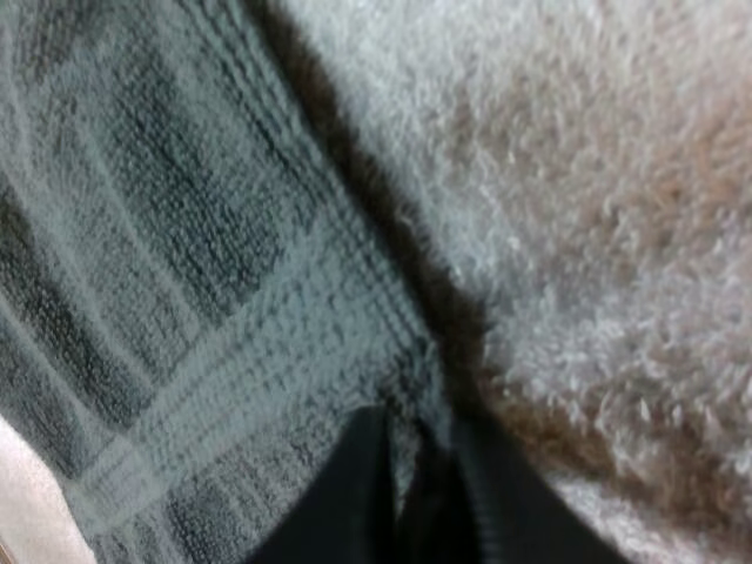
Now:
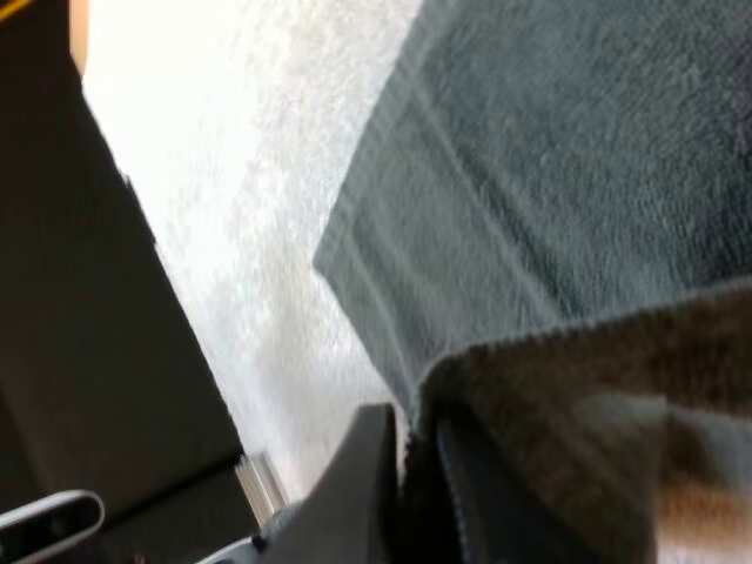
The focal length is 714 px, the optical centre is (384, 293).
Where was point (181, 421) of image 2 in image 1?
out of view
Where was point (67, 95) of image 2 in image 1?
out of view
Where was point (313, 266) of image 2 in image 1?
out of view
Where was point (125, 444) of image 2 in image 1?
out of view
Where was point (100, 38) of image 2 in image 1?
out of view
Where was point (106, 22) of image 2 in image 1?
out of view
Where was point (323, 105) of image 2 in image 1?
out of view
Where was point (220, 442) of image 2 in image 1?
out of view
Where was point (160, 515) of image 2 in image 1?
out of view
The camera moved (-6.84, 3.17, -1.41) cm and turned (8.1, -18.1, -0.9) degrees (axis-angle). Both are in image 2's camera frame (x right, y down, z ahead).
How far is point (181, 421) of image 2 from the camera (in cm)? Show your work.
In image 1: out of view, so can't triangulate
Depth ≈ 105.7 cm
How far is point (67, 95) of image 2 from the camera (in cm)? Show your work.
In image 1: out of view, so can't triangulate
Depth ≈ 98.8 cm
